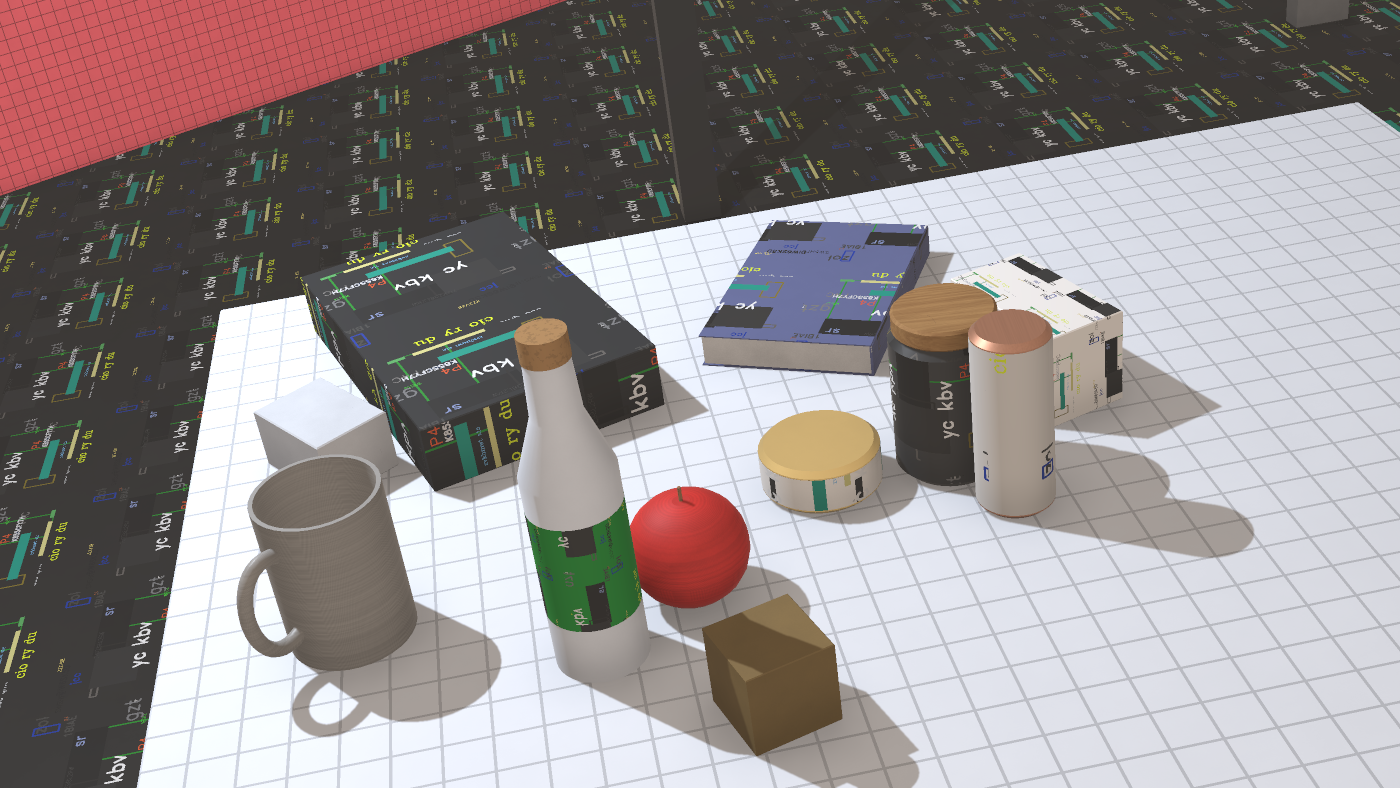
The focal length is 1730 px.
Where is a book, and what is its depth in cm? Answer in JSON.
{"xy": [816, 297], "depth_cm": 138.6}
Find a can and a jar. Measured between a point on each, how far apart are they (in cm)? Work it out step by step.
Can: at (1013, 412), depth ≈ 109.9 cm
Jar: at (934, 380), depth ≈ 113.8 cm
Offset in the image plane ≈ 4.9 cm
Depth offset = 113.8 − 109.9 = 3.9 cm
Total distance = √(offset in the image plane² + depth offset²) = √(4.9² + 3.9²) = 6.3 cm
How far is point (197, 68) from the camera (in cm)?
418.5
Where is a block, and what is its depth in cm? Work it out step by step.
Position in the image: (324, 427)
Edge pixels: (256, 420), (389, 428)
Size in pixels = √((389 − 256)² + (428 − 420)²) = 133 px
Actual size ≈ 10.4 cm
Distance from the camera = focal length × actual size ÷ size in pixels = 1730 × 10.4 ÷ 133 = 135.3 cm
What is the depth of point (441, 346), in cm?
133.7
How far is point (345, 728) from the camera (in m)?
1.05
